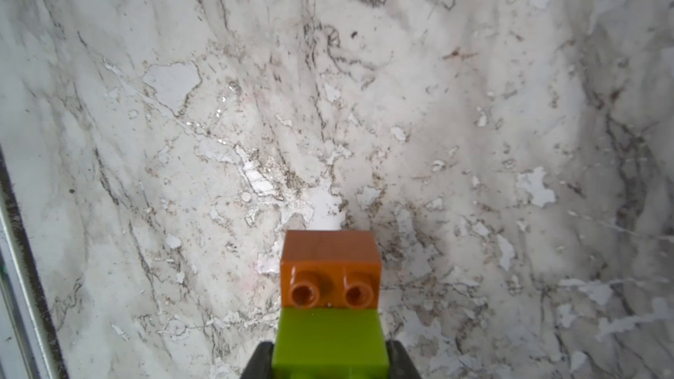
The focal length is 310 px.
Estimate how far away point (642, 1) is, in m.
0.108
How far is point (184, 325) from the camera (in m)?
0.169
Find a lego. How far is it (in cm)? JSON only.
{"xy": [330, 263], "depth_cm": 9.2}
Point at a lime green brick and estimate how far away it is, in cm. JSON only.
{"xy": [330, 361], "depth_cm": 7.9}
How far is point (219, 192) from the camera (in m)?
0.153
